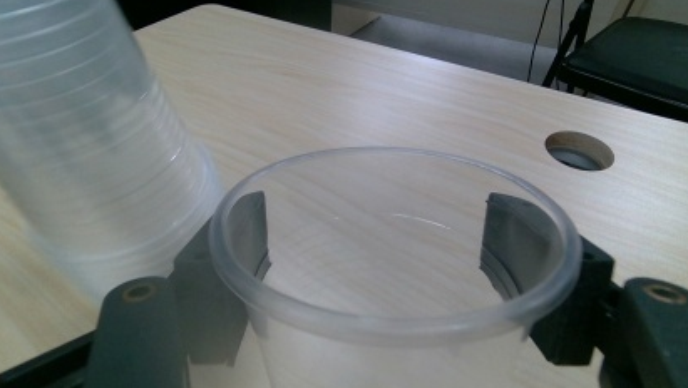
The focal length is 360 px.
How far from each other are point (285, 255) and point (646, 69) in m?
0.983

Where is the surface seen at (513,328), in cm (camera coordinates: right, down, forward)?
(3.1, 2.5, 6.6)

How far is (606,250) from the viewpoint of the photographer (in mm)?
220

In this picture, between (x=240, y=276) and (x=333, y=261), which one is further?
(x=333, y=261)

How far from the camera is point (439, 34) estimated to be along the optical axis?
191.5 centimetres

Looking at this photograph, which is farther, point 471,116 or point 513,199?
point 471,116

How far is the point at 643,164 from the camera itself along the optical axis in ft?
0.899

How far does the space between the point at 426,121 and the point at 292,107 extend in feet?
0.411

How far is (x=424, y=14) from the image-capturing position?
154.0 cm

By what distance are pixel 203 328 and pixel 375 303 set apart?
10.5cm

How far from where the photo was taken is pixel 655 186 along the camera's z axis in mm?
258

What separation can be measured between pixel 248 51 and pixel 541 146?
13.27 inches

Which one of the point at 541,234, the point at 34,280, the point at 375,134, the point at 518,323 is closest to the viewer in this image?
the point at 518,323

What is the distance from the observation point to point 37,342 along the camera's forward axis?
0.194m

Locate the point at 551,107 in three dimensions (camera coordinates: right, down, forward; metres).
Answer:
(0.190, -0.079, 0.331)

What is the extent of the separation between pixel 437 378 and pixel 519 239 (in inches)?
2.04

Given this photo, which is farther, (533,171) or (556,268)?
(533,171)

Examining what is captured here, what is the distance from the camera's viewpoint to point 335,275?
166 mm

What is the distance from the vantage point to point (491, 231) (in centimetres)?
12.1

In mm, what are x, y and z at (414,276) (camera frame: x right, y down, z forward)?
(32, 38, 167)

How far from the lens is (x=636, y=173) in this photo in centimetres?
26.7

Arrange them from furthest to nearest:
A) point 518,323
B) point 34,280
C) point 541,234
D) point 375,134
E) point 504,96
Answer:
point 504,96
point 375,134
point 34,280
point 541,234
point 518,323

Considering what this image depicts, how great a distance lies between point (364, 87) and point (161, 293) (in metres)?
0.331
